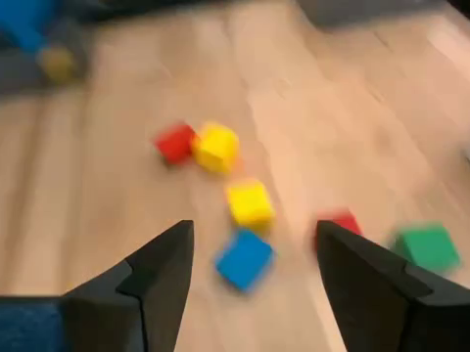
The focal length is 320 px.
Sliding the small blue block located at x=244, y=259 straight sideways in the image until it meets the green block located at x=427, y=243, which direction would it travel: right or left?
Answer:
Right.
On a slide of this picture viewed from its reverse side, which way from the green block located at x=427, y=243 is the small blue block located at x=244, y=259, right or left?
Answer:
Right.
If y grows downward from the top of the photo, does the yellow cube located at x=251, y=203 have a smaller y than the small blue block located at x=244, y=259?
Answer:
Yes.
